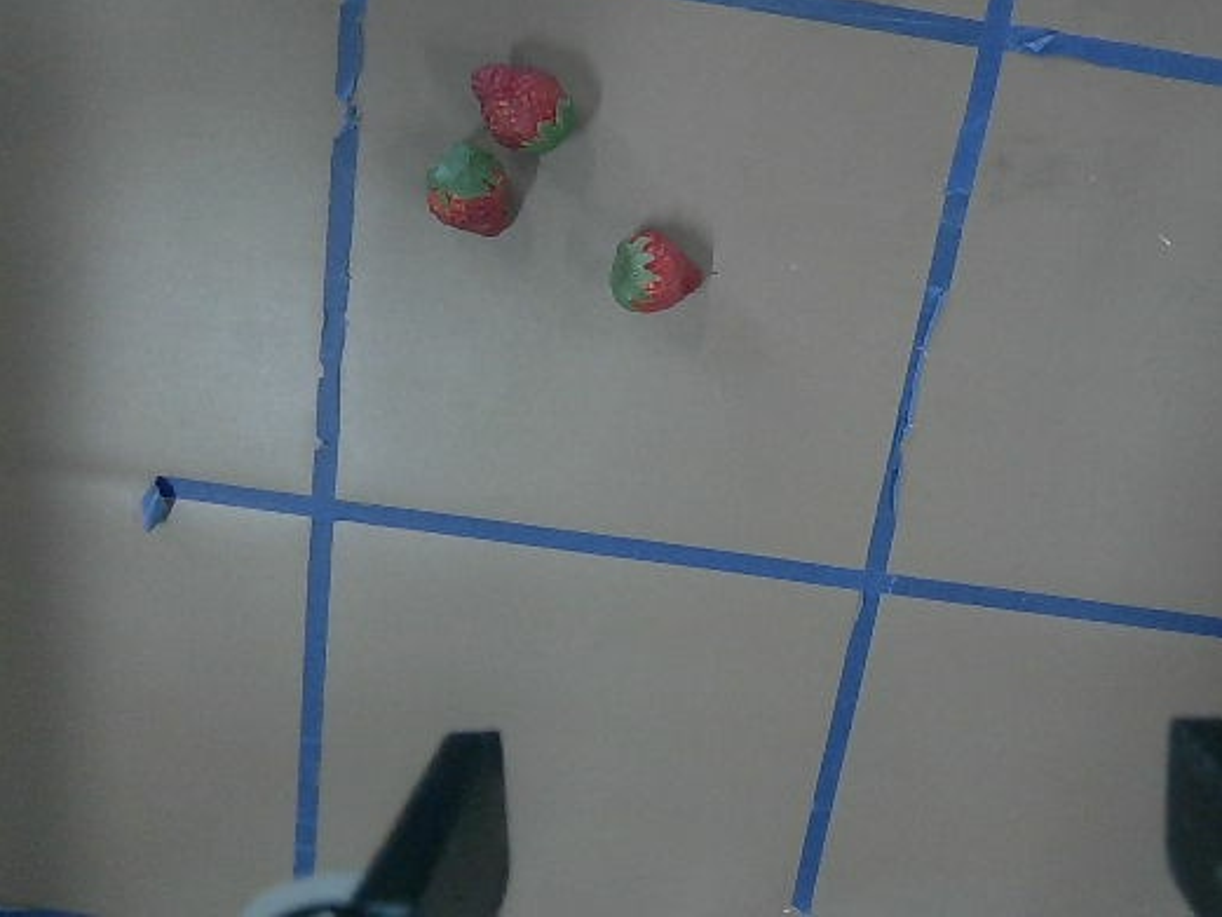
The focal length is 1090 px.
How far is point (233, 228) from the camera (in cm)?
43.3
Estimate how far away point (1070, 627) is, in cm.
49.2
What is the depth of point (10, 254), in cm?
43.4
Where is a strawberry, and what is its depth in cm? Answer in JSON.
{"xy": [526, 106], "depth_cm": 39.5}
